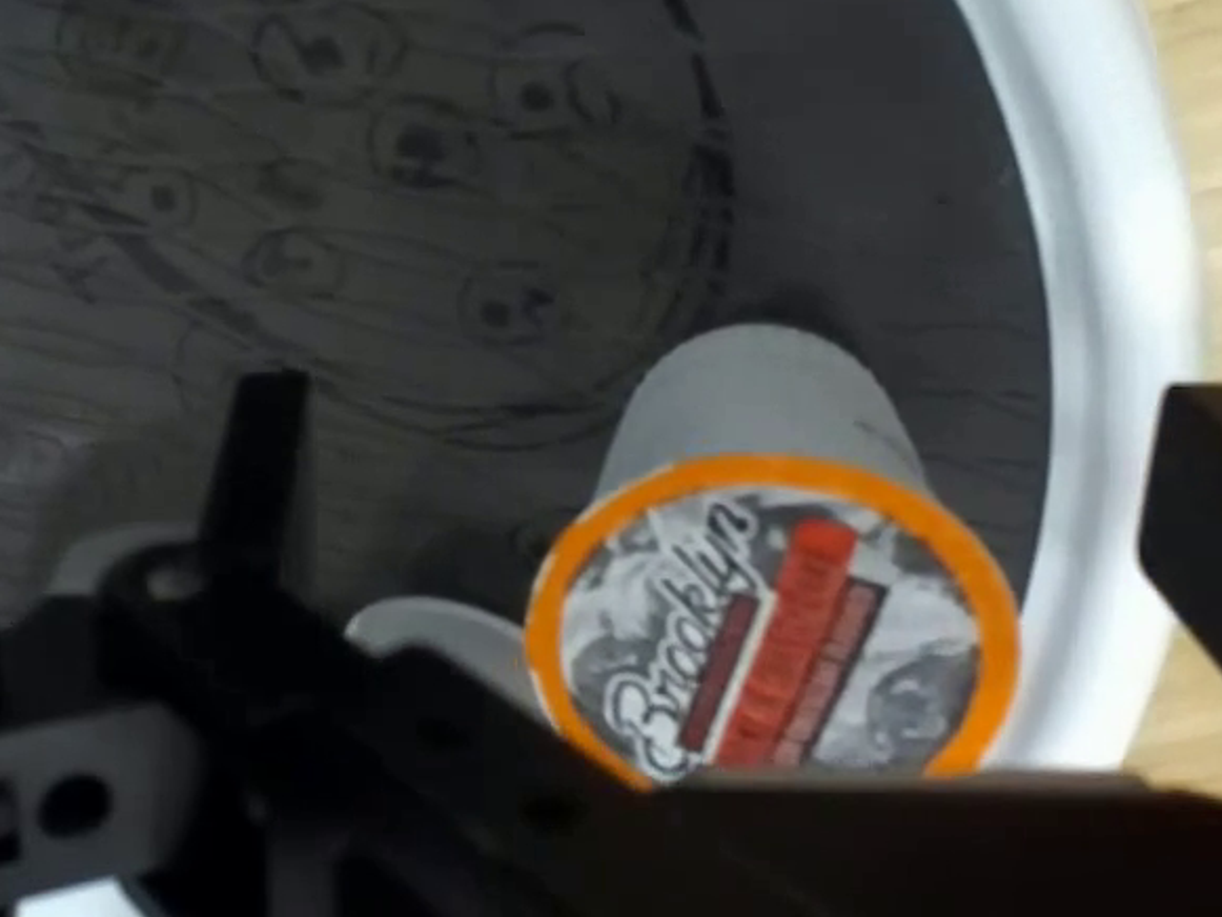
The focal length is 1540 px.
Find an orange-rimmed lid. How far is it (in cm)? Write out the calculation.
Pixel: (772, 619)
Edge pixels: (527, 626), (1015, 607)
Size in the image = sqrt((1015 - 527)**2 + (626 - 607)**2) = 488 px
Real size ~ 5.0 cm
Distance from the camera = focal length * real size / size in the image = 1540 * 5.0 / 488 = 15.8 cm
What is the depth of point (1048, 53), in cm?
16.7
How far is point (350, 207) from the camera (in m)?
0.196
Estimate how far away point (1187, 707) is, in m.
0.412
